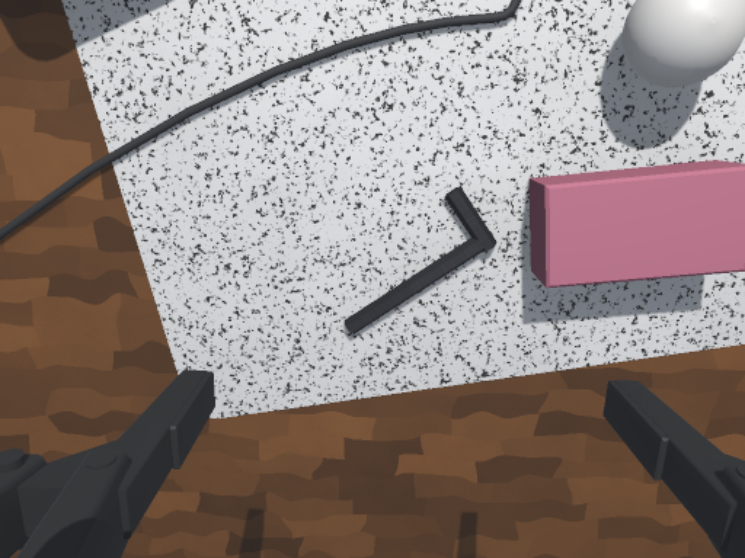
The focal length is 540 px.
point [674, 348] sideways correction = right by 0.143 m
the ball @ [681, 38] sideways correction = right by 0.102 m
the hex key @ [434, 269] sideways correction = right by 0.020 m
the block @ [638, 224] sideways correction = right by 0.101 m
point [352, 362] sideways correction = left by 0.020 m
